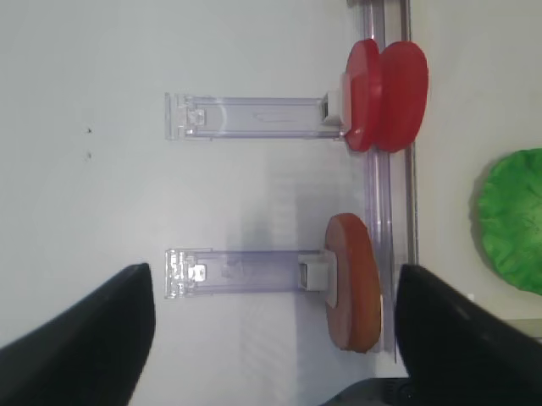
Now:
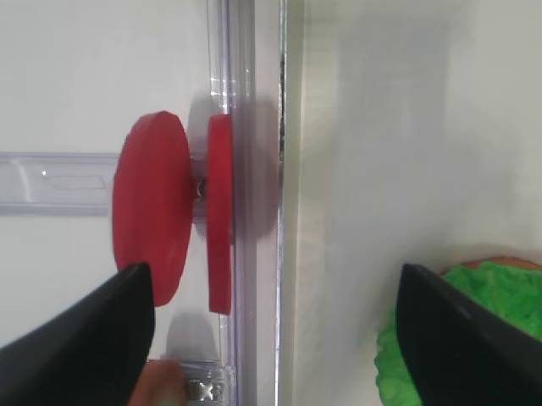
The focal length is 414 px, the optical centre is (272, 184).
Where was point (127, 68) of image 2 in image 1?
[308, 47]
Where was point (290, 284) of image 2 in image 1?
[410, 180]
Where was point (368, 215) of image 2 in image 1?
[454, 132]
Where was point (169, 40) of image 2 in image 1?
[333, 32]
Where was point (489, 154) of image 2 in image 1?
[516, 92]
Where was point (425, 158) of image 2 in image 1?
[482, 96]
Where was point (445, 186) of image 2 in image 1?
[496, 112]
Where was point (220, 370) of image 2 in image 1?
hidden
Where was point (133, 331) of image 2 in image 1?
on the gripper
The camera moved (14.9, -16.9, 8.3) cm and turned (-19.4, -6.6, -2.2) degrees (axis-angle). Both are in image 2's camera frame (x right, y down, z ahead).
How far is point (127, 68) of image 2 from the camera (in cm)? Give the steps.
In image 1: (308, 47)
Lens distortion: small
With the camera's turn undone = (308, 47) rotated by (19.4, 6.6, 2.2) degrees = (379, -138)
Parallax in x = 379 − 127 = 252 px
Pixels from centre = 379 − 272 = 107 px
Depth = (focal length × move right − pixels from centre × move ahead) ÷ parallax = (414 × 14.9 − 107 × 8.3) ÷ 252 = (6168.6 − 888.1) ÷ 252 = 5280.5 ÷ 252 = 21.0 cm
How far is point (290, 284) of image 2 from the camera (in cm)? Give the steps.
In image 1: (410, 180)
Lens distortion: small
With the camera's turn undone = (410, 180) rotated by (19.4, 6.6, 2.2) degrees = (480, 37)
Parallax in y = 37 − 284 = -247 px
Pixels from centre = 37 − 184 = -147 px
Depth = (focal length × move down − pixels from centre × move ahead) ÷ parallax = (414 × (-16.9) − (-147) × 8.3) ÷ (-247) = (-6996.6 − (-1220.1)) ÷ (-247) = -5776.5 ÷ (-247) = 23.4 cm
